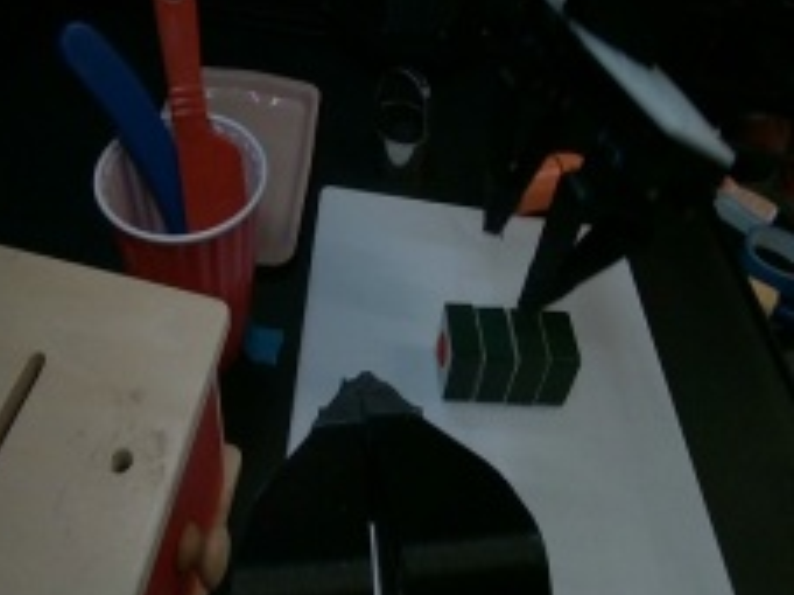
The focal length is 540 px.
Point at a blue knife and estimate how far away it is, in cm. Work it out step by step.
Location: (85, 50)
Opposite edges: (120, 131), (156, 110)
Span in pixels = √((156 − 120)² + (131 − 110)²) = 42 px
Actual span ≈ 2.4 cm
Distance = focal length × actual span ÷ span in pixels = 540 × 2.4 ÷ 42 = 30.9 cm
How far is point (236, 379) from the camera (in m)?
0.35
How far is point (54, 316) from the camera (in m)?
0.24
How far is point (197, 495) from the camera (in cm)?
25.3
